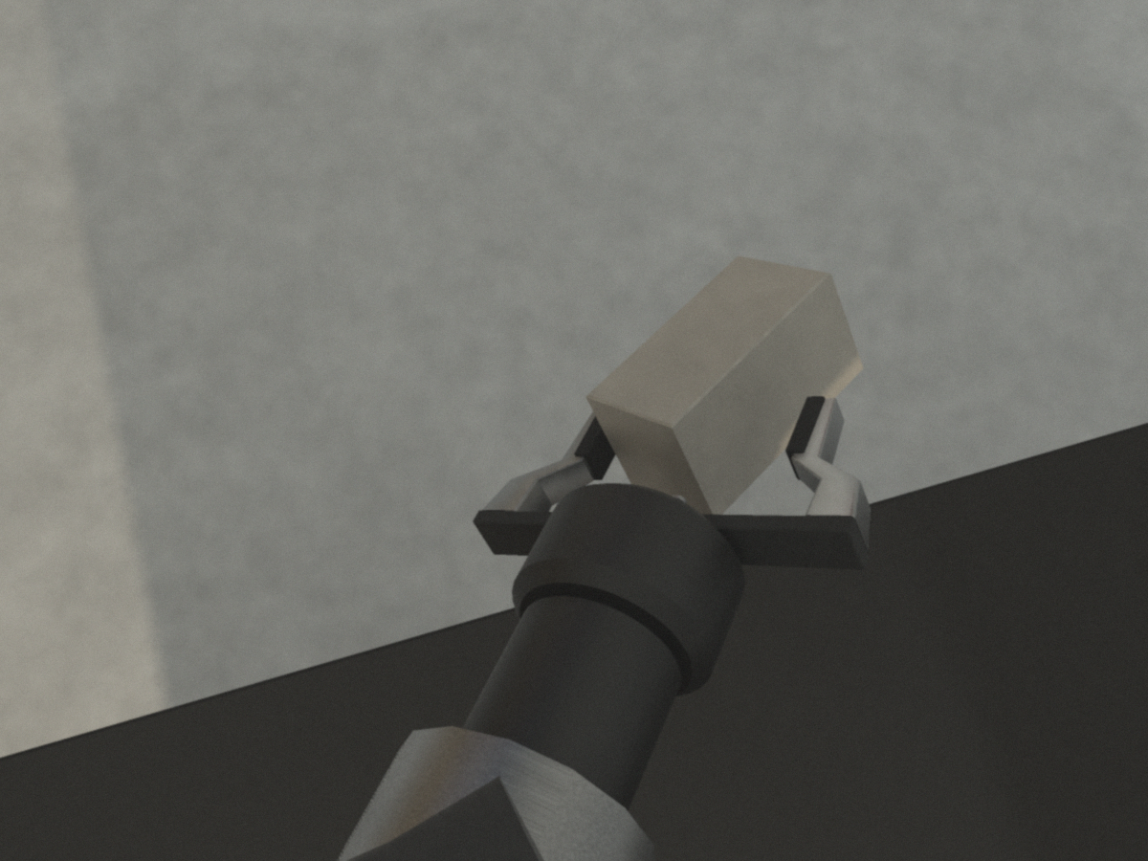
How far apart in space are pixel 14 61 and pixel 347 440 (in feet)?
1.990

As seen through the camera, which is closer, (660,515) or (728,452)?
(660,515)

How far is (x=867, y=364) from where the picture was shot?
4.015 ft

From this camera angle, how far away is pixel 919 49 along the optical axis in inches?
53.01

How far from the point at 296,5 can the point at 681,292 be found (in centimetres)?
56.4

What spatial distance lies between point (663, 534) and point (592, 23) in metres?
1.132

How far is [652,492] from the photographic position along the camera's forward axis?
35.2cm

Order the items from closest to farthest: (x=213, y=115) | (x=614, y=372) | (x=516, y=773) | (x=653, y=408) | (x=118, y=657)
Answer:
(x=516, y=773) < (x=653, y=408) < (x=614, y=372) < (x=118, y=657) < (x=213, y=115)

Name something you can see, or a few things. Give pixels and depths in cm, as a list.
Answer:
- box (726, 382): 39.4 cm

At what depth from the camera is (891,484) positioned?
118.2 cm

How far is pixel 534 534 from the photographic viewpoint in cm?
40.1

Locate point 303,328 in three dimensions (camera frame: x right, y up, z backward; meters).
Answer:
(-0.280, 0.105, -1.244)

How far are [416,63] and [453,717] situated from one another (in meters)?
1.001

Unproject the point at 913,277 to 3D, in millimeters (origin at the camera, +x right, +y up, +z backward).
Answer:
(354, 159, -1255)

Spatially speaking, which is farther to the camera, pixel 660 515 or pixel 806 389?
pixel 806 389

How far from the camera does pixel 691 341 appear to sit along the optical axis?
0.415 meters

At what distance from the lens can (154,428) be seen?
1.210 metres

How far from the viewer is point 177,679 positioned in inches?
44.42
